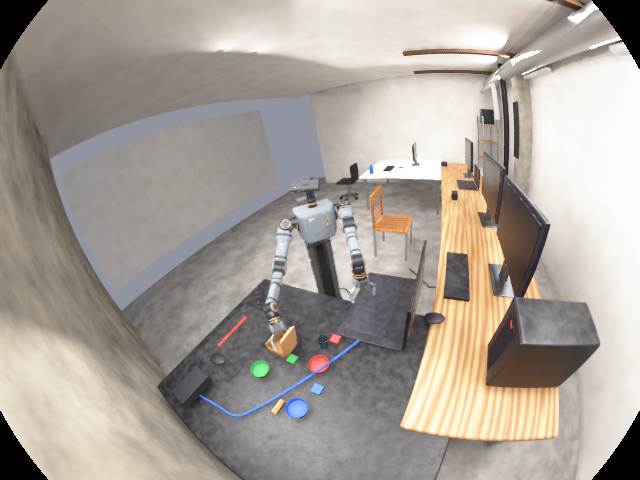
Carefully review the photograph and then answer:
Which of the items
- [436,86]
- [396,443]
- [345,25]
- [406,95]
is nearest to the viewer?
[396,443]

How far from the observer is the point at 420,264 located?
1070 millimetres

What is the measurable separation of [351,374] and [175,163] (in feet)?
19.678

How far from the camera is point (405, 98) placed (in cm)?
450.8

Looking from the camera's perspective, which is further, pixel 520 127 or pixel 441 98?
pixel 441 98

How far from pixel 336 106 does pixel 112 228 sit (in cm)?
666.7

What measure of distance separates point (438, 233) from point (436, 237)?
0.462 feet

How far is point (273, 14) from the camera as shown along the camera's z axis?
1.117 m

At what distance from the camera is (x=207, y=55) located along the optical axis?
5.000 feet

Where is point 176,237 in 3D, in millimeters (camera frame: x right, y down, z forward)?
(-3804, -66, 4932)

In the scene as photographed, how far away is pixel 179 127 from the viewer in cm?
444.8

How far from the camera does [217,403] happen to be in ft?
2.823

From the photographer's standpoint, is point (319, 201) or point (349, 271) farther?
point (349, 271)

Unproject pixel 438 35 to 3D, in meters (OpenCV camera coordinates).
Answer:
(1.510, -2.605, 1.601)

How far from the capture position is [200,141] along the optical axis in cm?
511.4

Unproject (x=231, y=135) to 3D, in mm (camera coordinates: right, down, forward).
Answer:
(-2807, -3315, 5996)

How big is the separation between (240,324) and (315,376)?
0.677 metres

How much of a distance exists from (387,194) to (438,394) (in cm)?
491.4

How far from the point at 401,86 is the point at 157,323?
7.147 meters

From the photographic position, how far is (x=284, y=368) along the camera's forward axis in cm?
104.7

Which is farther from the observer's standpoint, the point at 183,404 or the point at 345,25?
the point at 345,25

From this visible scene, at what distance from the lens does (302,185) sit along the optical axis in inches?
53.98

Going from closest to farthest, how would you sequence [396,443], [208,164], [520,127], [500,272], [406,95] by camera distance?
[396,443] < [500,272] < [520,127] < [406,95] < [208,164]
